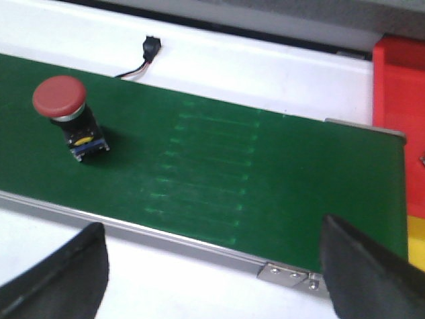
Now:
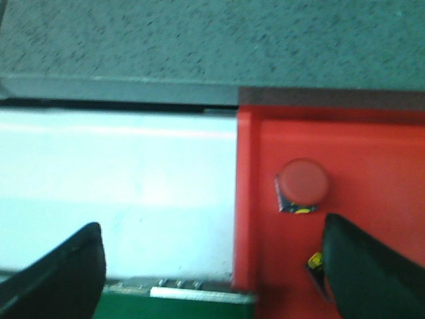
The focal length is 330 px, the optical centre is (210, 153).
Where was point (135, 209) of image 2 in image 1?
[282, 103]
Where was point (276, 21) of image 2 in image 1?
out of view
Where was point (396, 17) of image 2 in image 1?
out of view
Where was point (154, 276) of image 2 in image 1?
hidden
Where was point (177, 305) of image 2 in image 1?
[350, 128]
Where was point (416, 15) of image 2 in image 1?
out of view
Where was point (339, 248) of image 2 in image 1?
on the gripper
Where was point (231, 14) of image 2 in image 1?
out of view
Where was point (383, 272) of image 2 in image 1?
on the gripper
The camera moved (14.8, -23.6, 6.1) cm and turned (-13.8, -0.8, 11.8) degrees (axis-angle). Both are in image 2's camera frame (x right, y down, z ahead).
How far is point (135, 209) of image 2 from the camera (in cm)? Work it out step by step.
Match in image 1: (282, 103)
Lens distortion: small
With the camera's turn undone = (282, 103) rotated by (13.8, 0.8, -11.8) degrees = (271, 1)
Shift in y = 1 - 209 = -208 px
Pixels from centre = 1 - 153 = -152 px
Depth = (focal length × move down - pixels from centre × move ahead) / shift = (330 × (-23.6) - (-152) × 6.1) / (-208) = (-7788 - (-927.2)) / (-208) = -6860.8 / (-208) = 33.0 cm
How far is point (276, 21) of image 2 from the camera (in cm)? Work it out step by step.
Match in image 1: out of view, so can't triangulate
Depth ≈ 26.8 cm
